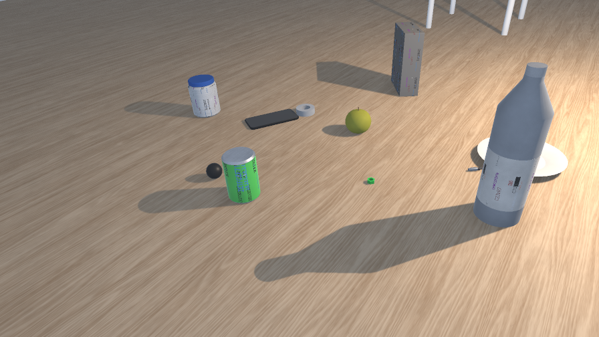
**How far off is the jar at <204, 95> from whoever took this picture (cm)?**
123.5 cm

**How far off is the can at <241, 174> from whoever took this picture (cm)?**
83.1 cm

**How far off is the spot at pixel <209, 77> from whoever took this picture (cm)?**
125.4 cm

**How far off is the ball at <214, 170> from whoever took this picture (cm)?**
94.4 cm

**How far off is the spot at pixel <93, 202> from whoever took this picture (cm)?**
91.4 cm

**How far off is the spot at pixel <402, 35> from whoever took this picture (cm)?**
126.1 cm

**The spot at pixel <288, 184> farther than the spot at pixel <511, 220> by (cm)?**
17.4 cm

